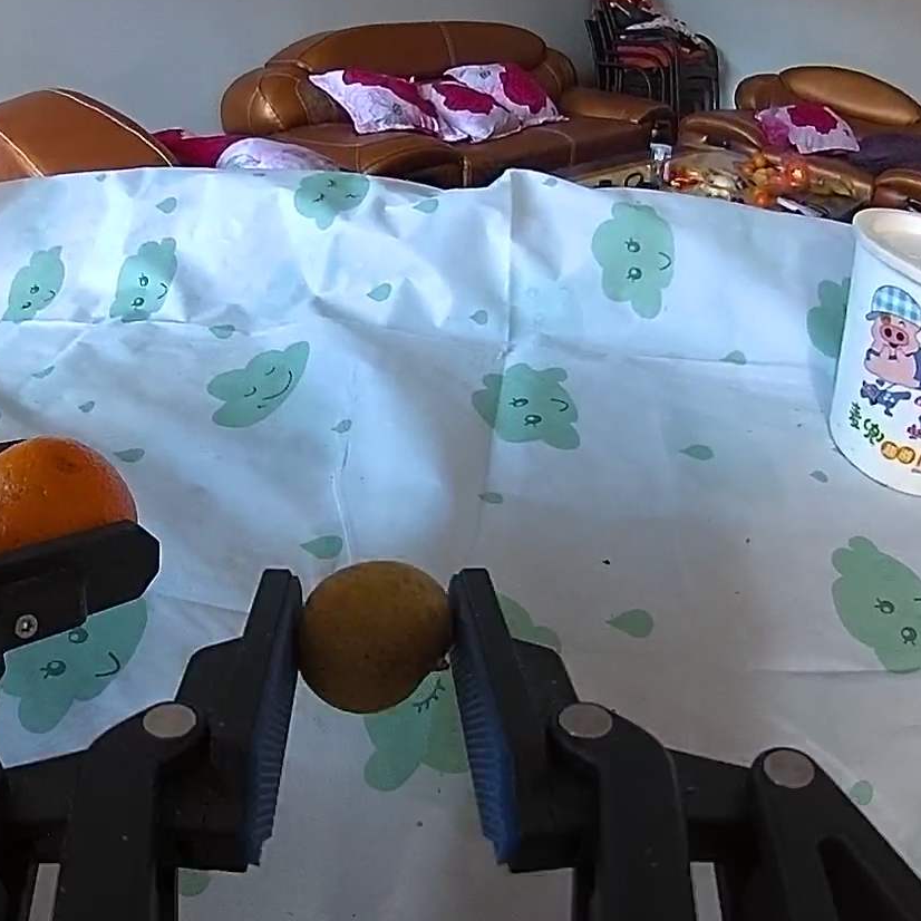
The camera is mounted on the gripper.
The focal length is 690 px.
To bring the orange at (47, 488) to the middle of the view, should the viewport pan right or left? Left
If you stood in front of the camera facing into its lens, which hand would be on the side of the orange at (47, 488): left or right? Right
